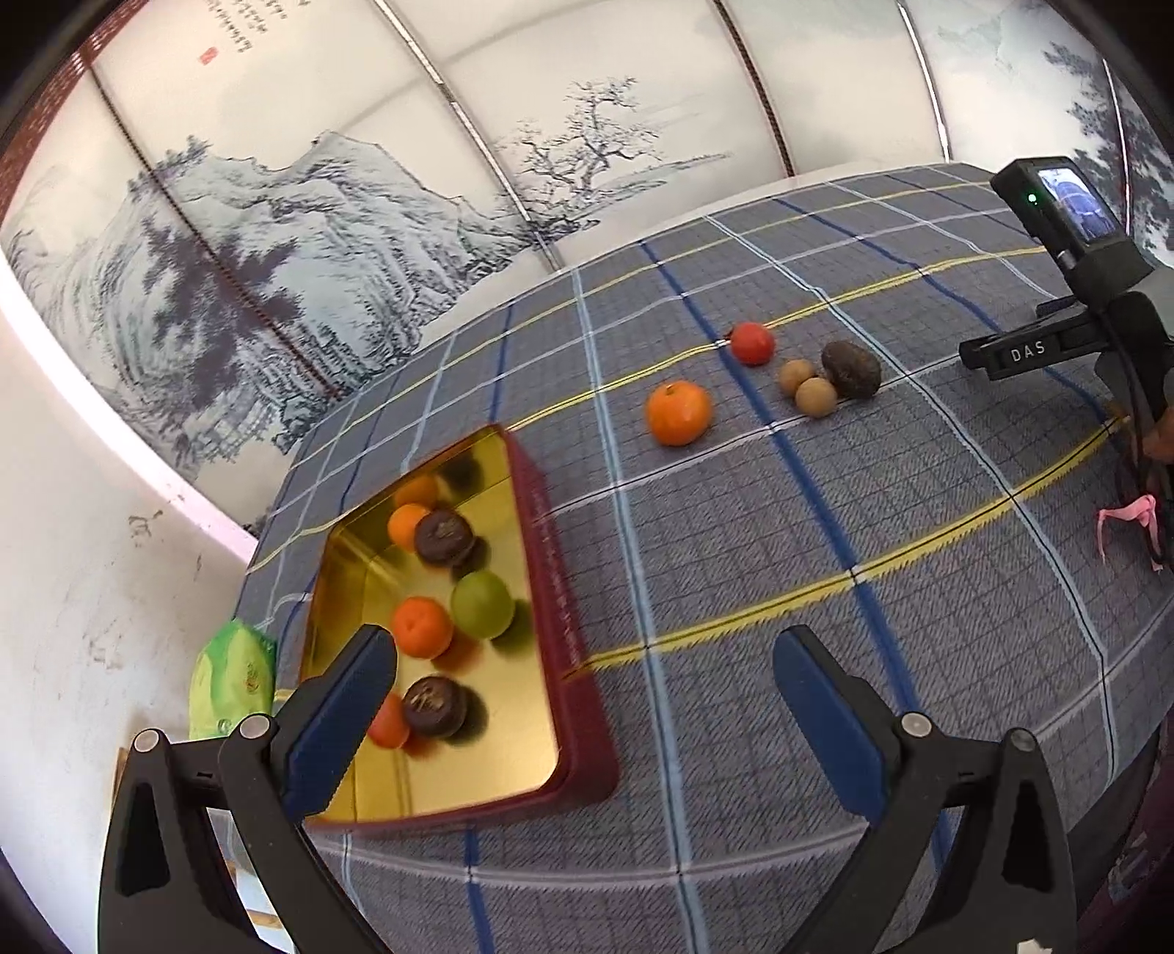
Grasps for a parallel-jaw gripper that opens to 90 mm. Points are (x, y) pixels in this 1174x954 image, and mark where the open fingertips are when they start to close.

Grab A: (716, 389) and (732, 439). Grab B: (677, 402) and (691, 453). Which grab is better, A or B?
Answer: B

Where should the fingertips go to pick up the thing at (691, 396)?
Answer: [[652, 461], [716, 394]]

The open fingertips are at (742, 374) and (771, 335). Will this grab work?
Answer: Yes

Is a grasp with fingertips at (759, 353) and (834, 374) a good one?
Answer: No

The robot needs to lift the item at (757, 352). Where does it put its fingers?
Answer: [[710, 354], [798, 353]]

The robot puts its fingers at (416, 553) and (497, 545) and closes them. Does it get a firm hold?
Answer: Yes

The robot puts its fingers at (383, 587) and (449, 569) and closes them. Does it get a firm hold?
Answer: No

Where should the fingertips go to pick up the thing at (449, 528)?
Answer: [[424, 582], [481, 514]]

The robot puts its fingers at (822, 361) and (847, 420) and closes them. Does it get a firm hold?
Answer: Yes

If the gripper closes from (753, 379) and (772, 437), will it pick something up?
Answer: No

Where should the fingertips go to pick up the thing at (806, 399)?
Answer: [[817, 357], [853, 425]]

